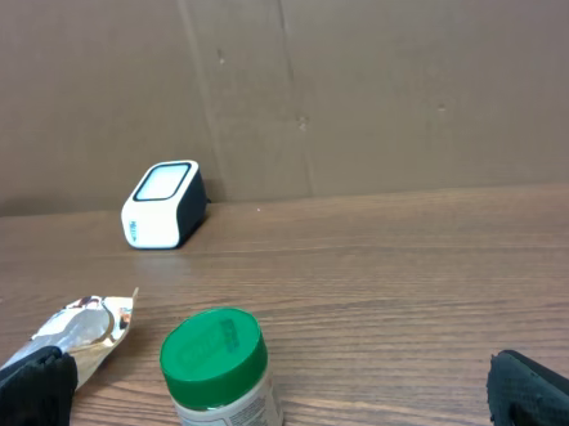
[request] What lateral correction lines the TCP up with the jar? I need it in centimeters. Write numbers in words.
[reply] Left by five centimetres
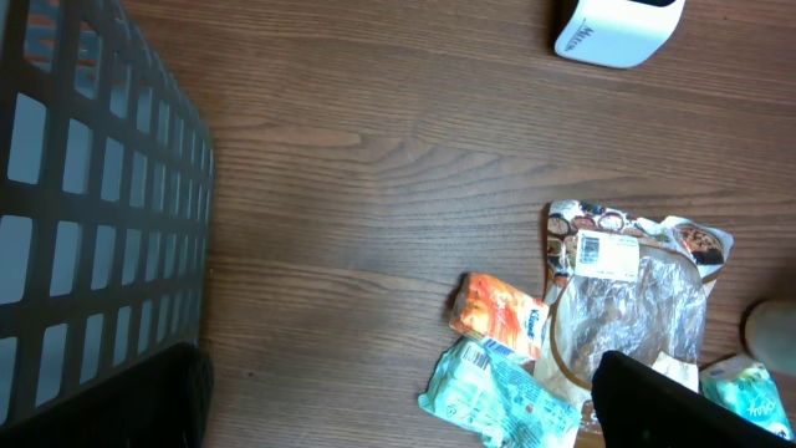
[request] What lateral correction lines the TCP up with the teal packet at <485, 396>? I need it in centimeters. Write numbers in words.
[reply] Right by seven centimetres
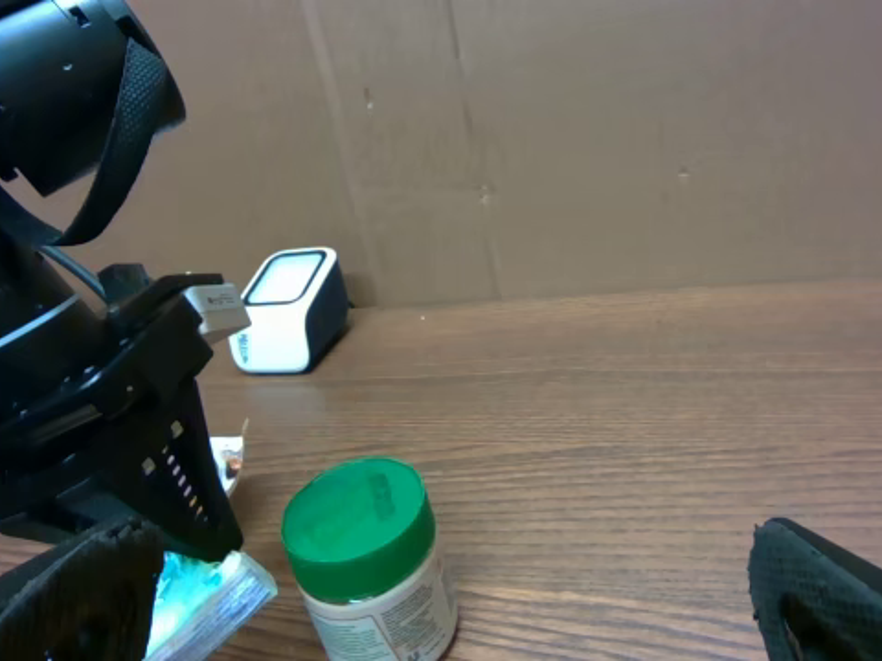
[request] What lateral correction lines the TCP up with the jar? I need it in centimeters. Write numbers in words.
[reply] Left by four centimetres
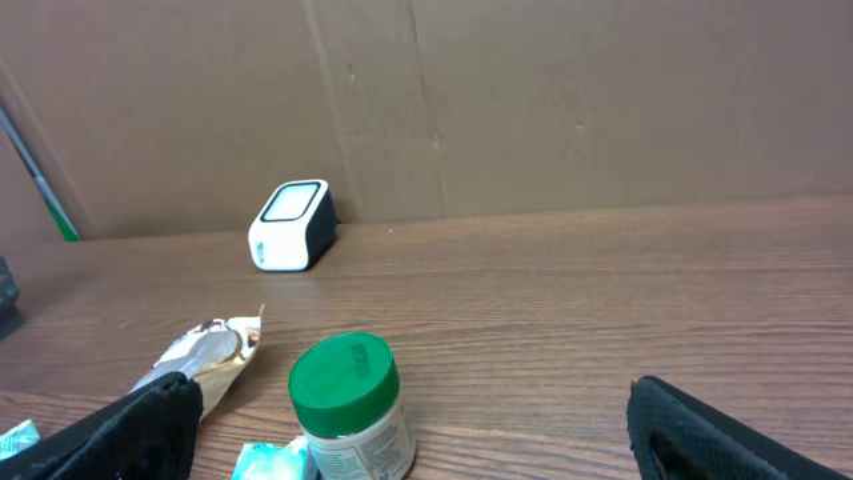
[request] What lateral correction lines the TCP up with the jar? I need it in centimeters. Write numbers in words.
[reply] Left by five centimetres
